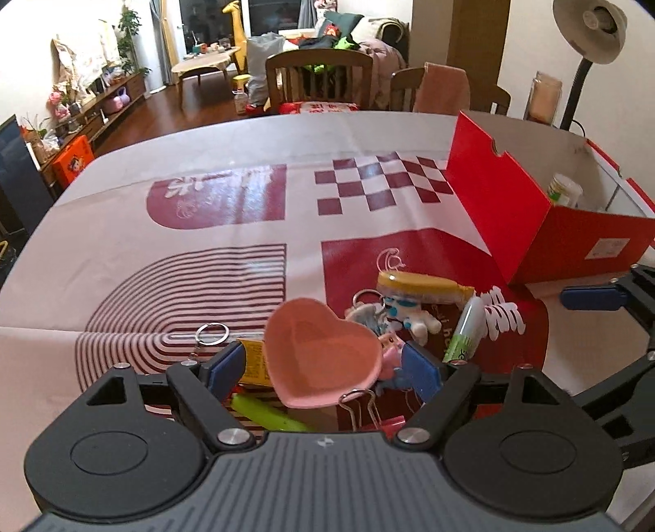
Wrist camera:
If the robot shifts sideways to the camera's right, does it go toward or away from the green-and-white pen at (467, 327)?
Answer:
toward
If this picture were rotated 180 degrees, would the green marker at (266, 413) end up to the right or left of the yellow brush at (421, 286)?
Answer:
right
From the camera's own point of view, is the green-and-white pen at (467, 327) toward its left or right?
Answer:
right
After rotating the picture half a turn, is the white figurine keychain at (405, 315) on the left or right of the green marker at (266, 413)?
Answer:
left
If you read the image row by row starting at the bottom edge, which of the green marker at (266, 413) or the yellow brush at (421, 286) comes up first?
Answer:
the green marker
